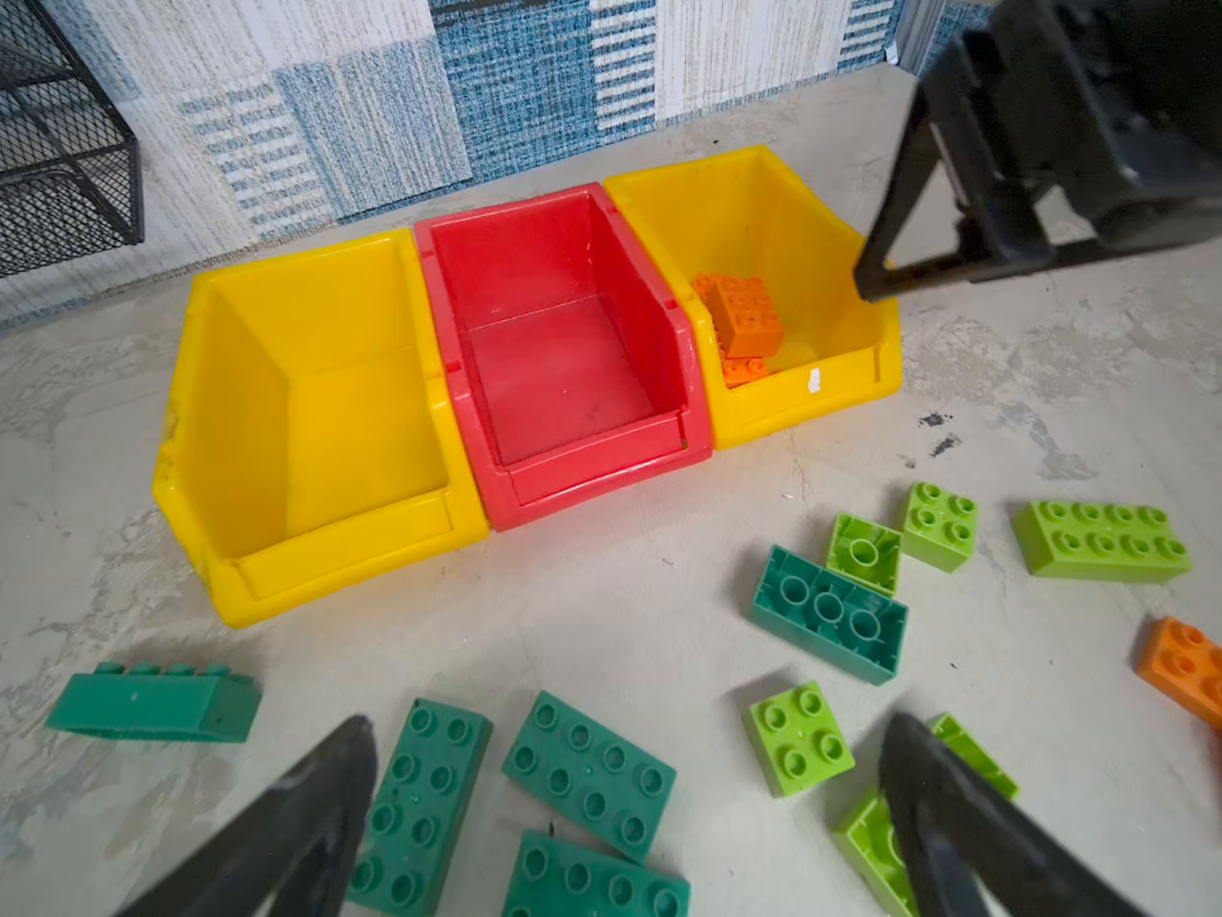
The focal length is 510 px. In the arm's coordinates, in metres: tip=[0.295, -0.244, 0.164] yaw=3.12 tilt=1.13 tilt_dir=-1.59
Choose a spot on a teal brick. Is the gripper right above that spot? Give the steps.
Teal brick: at (602, 781)
Where the gripper would land: (629, 809)
Error right in the picture ≈ -0.010 m
Error up in the picture ≈ 0.009 m
Picture right, in the arm's axes = (cos(yaw), sin(yaw)) = (cos(3.12), sin(3.12)) = (-1.000, 0.022)
Picture up, in the arm's axes = (-sin(yaw), cos(yaw)) = (-0.022, -1.000)
Move = error right × picture right + error up × picture up = -0.010 × (-1.000, 0.022) + 0.009 × (-0.022, -1.000) = (0.010, -0.009) m
New position = tip + move = (0.295, -0.244) + (0.010, -0.009) = (0.305, -0.253) m
Length of the move = √(0.010² + (-0.009)²) = 0.013 m
Lined up (within 0.02 m)? 0.013 < 0.02, so yes
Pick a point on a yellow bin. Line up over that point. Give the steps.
Yellow bin: at (312, 485)
Where the gripper would land: (629, 809)
Error right in the picture ≈ -0.180 m
Error up in the picture ≈ 0.150 m
Picture right, in the arm's axes = (cos(yaw), sin(yaw)) = (cos(3.12), sin(3.12)) = (-1.000, 0.022)
Picture up, in the arm's axes = (-sin(yaw), cos(yaw)) = (-0.022, -1.000)
Move = error right × picture right + error up × picture up = -0.180 × (-1.000, 0.022) + 0.150 × (-0.022, -1.000) = (0.177, -0.154) m
New position = tip + move = (0.295, -0.244) + (0.177, -0.154) = (0.472, -0.398) m
Length of the move = √(0.177² + (-0.154)²) = 0.235 m
Already lined up (within 0.02 m)? 0.235 ≥ 0.02, so no
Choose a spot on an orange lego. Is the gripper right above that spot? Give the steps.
Orange lego: at (1203, 676)
Where the gripper would land: (629, 809)
Error right in the picture ≈ 0.254 m
Error up in the picture ≈ 0.042 m
Picture right, in the arm's axes = (cos(yaw), sin(yaw)) = (cos(3.12), sin(3.12)) = (-1.000, 0.022)
Picture up, in the arm's axes = (-sin(yaw), cos(yaw)) = (-0.022, -1.000)
Move = error right × picture right + error up × picture up = 0.254 × (-1.000, 0.022) + 0.042 × (-0.022, -1.000) = (-0.255, -0.036) m
New position = tip + move = (0.295, -0.244) + (-0.255, -0.036) = (0.040, -0.280) m
Length of the move = √((-0.255)² + (-0.036)²) = 0.258 m
Lined up (within 0.02 m)? 0.258 ≥ 0.02, so no
